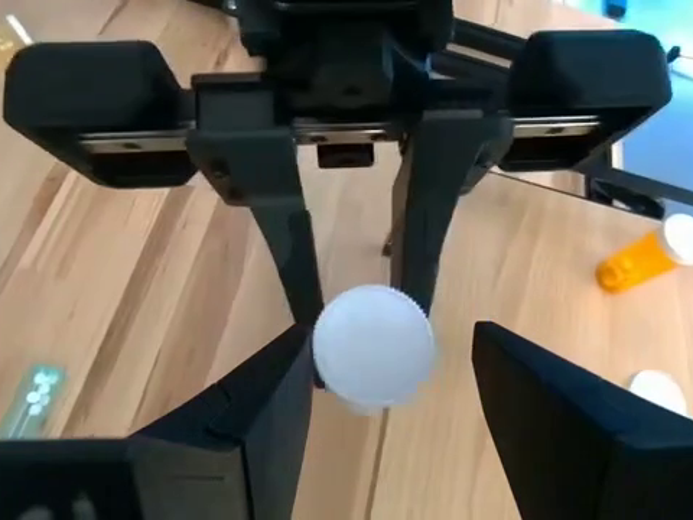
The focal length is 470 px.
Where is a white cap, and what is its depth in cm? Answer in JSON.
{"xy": [371, 344], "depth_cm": 10.1}
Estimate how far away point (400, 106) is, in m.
0.157
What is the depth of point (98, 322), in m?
0.373
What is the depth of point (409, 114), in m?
0.158
